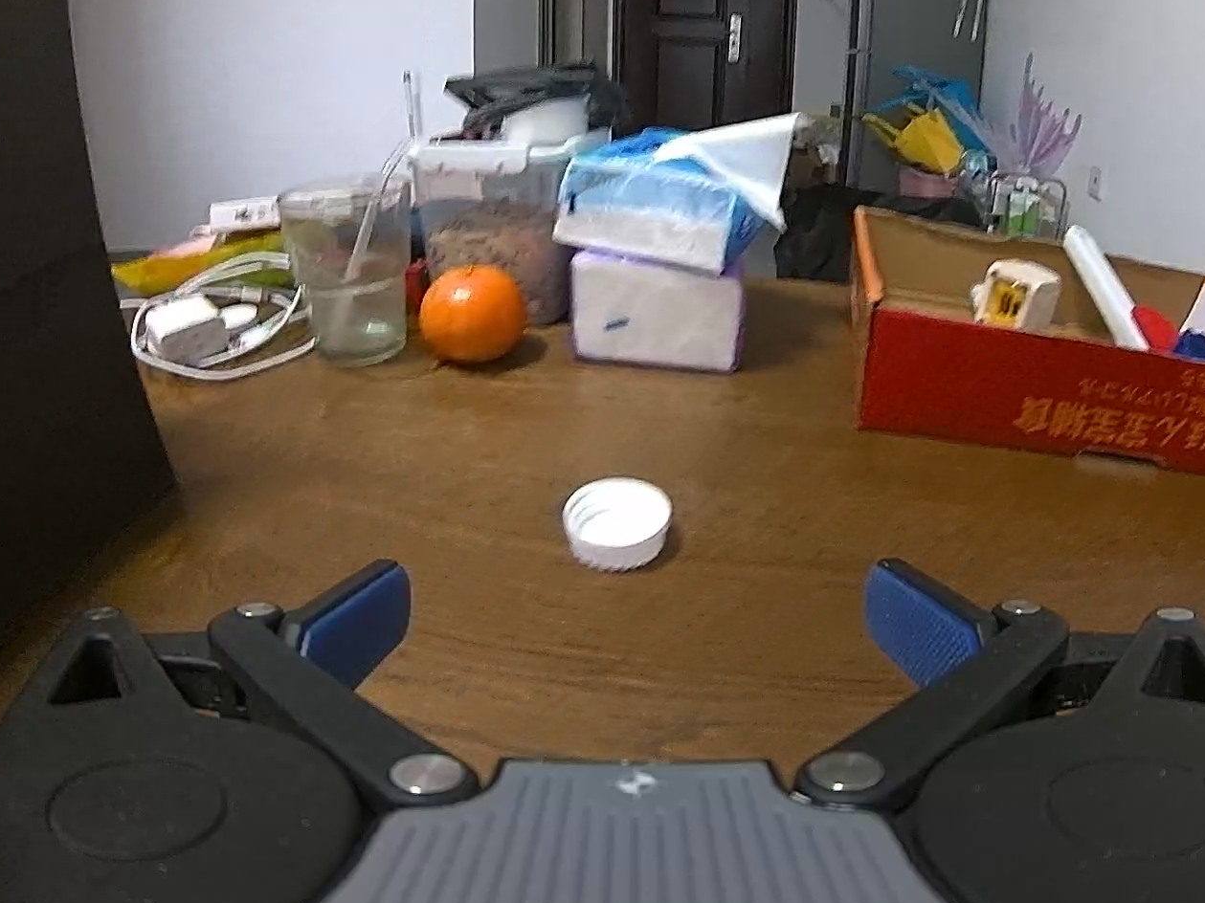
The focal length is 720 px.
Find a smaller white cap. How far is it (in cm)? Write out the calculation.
Pixel: (613, 518)
Edge pixels: (564, 524), (669, 524)
Span in the image = 669 - 564 = 105 px
Real span ~ 4.1 cm
Depth = focal length * real span / span in the image = 720 * 4.1 / 105 = 28.1 cm
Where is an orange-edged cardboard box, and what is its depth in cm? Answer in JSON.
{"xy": [943, 376], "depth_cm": 34.3}
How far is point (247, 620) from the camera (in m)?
0.09
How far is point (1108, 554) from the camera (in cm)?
27.3
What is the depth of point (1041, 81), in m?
1.92
